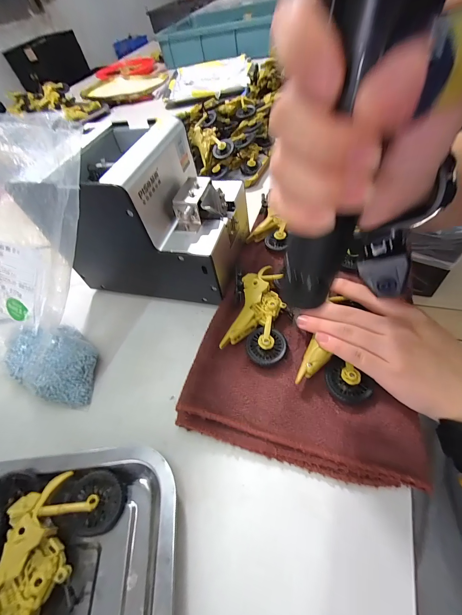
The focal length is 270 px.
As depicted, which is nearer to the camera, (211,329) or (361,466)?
(361,466)

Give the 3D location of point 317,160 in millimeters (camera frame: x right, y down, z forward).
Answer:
(36, -61, 111)

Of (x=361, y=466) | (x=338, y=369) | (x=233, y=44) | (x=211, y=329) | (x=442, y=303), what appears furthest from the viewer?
(x=442, y=303)

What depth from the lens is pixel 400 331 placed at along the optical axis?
207 millimetres

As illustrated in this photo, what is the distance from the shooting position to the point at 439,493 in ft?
0.935

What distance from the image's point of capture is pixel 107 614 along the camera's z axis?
165mm

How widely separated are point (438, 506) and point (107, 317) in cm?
41.3

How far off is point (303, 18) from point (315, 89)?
0.022 metres

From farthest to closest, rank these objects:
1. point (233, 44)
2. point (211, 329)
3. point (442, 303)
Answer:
1. point (442, 303)
2. point (233, 44)
3. point (211, 329)

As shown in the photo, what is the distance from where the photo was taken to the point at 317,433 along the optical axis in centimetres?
20.3

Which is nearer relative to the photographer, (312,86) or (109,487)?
(312,86)

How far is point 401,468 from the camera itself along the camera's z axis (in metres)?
0.181

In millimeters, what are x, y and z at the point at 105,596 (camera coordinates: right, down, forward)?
(-80, 185, 170)

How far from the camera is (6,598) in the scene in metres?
0.156

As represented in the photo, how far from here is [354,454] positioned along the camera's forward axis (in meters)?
0.190

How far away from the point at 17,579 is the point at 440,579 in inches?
13.93

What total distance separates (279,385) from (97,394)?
0.173 m

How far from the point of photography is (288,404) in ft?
0.722

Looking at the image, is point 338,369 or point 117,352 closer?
point 338,369

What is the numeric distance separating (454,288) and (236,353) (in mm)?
1149

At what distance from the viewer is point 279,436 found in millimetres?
205

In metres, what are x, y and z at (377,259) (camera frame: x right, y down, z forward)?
(0.101, -0.033, 0.182)

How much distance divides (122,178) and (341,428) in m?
0.257
